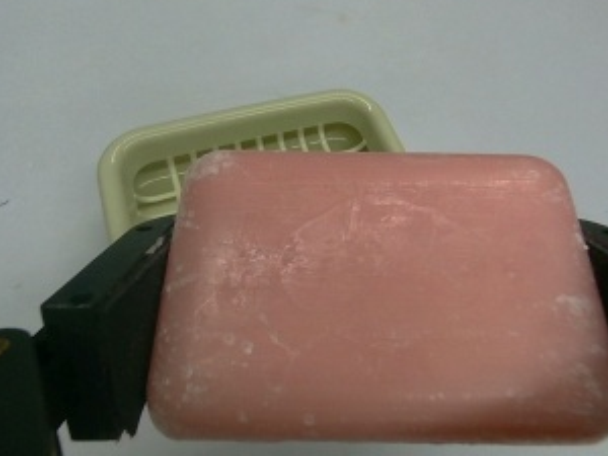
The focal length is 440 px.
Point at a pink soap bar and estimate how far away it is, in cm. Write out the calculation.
Position in the image: (382, 315)
Edges: (164, 295), (599, 299)
Apparent size = √((599 - 164)² + (299 - 295)²) = 435 px
True size ≈ 7.2 cm
Distance from the camera = focal length × true size / apparent size = 440 × 7.2 / 435 = 7.3 cm
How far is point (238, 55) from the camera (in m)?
0.25
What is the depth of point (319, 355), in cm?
6.7
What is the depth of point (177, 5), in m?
0.26
